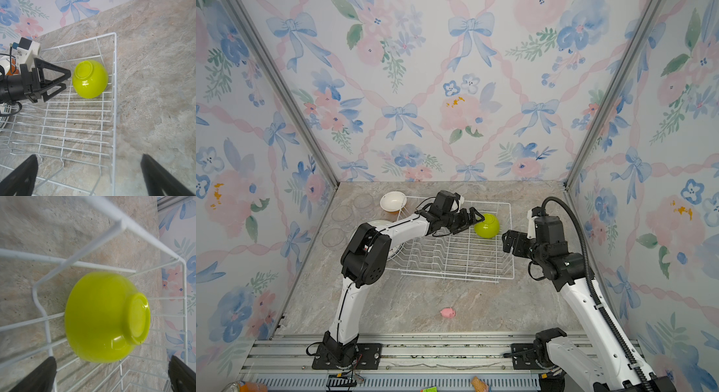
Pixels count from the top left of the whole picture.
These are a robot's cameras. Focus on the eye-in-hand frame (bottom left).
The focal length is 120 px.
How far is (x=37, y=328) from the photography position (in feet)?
0.438

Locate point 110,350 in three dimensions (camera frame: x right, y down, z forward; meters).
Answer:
(0.012, 0.049, 0.106)

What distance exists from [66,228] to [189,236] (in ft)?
1.615

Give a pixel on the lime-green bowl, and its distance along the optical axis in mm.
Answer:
(105, 318), 101 mm

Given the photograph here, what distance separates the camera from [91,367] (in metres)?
0.184

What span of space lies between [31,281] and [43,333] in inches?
2.11

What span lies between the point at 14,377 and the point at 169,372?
13.9cm

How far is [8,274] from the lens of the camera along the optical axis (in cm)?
11.9

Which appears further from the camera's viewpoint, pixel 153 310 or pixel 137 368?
pixel 153 310

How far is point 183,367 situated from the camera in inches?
2.76

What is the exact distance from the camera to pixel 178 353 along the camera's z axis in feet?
1.657

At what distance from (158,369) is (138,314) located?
0.417 meters

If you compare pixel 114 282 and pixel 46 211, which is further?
pixel 46 211

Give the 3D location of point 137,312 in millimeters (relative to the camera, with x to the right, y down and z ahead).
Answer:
(41, 18, 115)

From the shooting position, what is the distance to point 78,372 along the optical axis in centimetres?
16.7

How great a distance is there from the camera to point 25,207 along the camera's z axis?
5.09 inches

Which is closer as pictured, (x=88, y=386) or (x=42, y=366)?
(x=42, y=366)

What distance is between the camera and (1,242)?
0.116 metres
